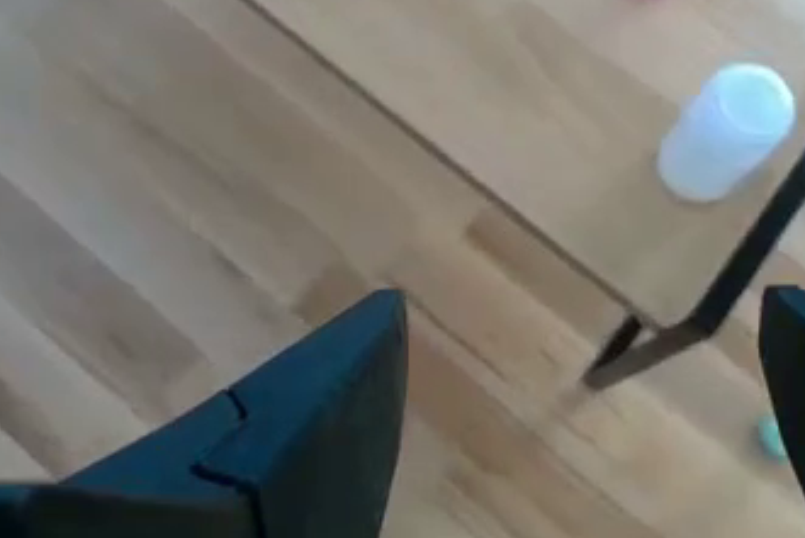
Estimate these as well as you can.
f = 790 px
| the white bottle camera range | 266 mm |
| the white bottle width, estimated | 33 mm |
